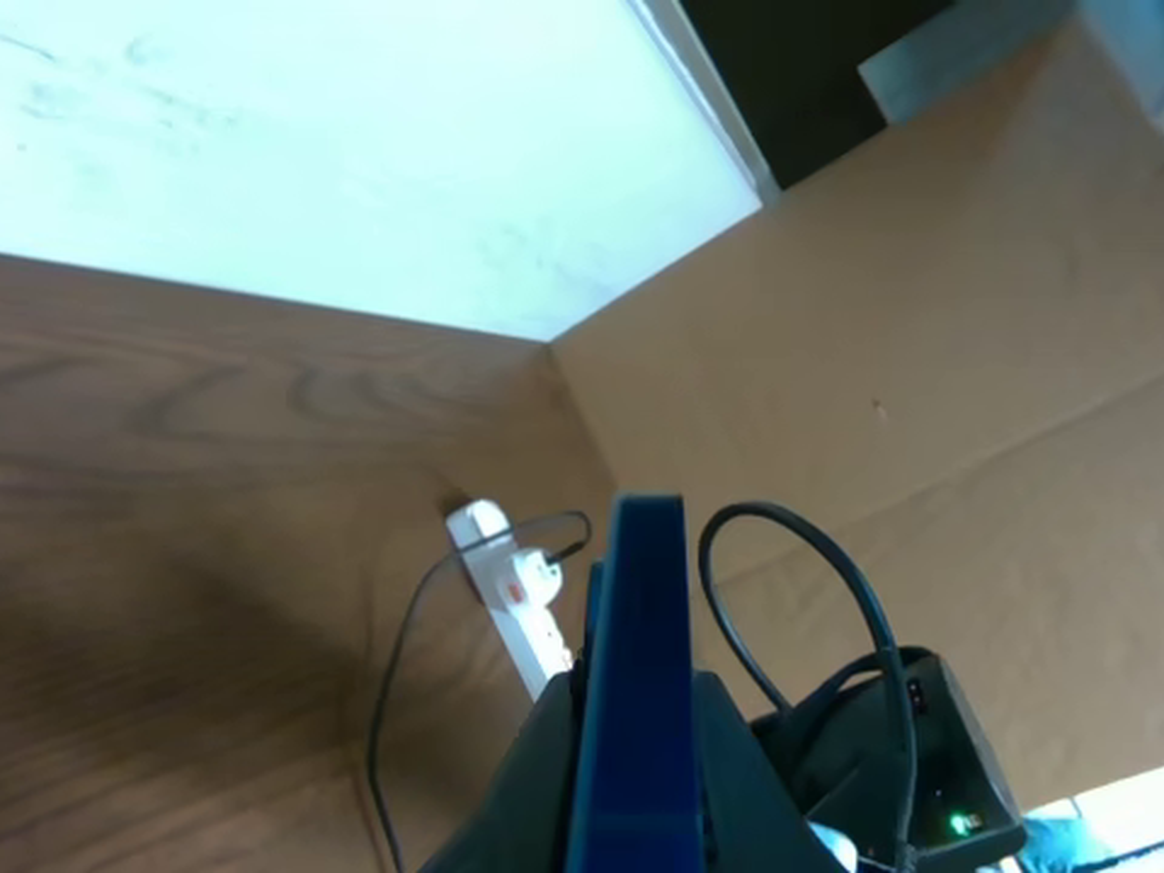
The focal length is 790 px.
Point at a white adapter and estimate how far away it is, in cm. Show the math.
Position in the image: (515, 578)
Endpoints: (488, 608), (559, 572)
Span in the image = sqrt((559 - 488)**2 + (608 - 572)**2) = 80 px
True span ~ 6.8 cm
Distance = focal length * true span / span in the image = 790 * 6.8 / 80 = 67.2 cm
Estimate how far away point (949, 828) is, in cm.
23.7
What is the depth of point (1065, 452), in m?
0.891
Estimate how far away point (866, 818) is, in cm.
23.9
